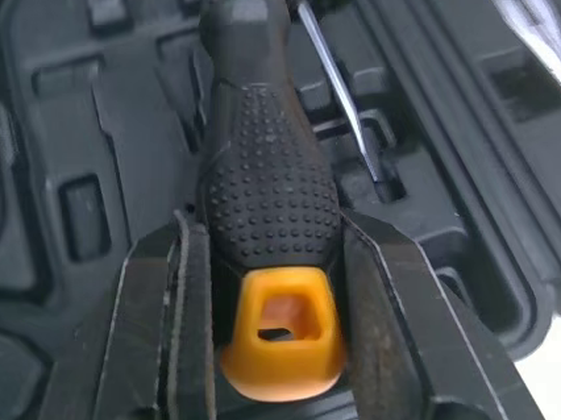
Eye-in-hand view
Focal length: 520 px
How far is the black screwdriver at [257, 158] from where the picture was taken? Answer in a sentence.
The z-distance from the camera to the black screwdriver at [257, 158] is 93 millimetres.

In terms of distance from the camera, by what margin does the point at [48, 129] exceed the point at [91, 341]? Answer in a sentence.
The front-to-back separation from the point at [91, 341] back to the point at [48, 129] is 115 millimetres.

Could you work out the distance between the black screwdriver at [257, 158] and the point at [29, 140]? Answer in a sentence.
Between the black screwdriver at [257, 158] and the point at [29, 140], the distance is 119 millimetres.

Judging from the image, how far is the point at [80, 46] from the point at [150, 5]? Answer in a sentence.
The point at [80, 46] and the point at [150, 5] sit about 32 millimetres from each other.

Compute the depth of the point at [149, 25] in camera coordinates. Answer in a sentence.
The point at [149, 25] has a depth from the camera of 193 millimetres.

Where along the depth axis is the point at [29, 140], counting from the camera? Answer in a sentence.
The point at [29, 140] is at a depth of 174 millimetres.

